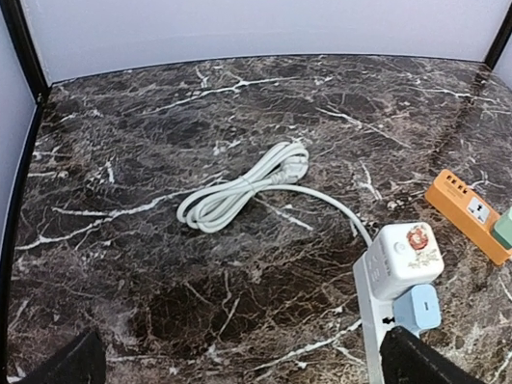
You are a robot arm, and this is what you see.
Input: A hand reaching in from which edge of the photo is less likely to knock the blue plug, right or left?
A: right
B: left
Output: B: left
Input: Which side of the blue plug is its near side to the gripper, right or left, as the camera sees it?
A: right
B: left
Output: B: left
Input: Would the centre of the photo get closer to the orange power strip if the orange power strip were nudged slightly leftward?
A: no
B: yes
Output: B: yes
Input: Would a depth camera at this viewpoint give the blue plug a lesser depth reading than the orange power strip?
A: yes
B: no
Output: A: yes
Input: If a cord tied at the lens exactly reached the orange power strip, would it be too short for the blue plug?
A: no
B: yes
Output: A: no
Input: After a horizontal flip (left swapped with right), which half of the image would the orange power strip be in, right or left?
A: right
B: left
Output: B: left
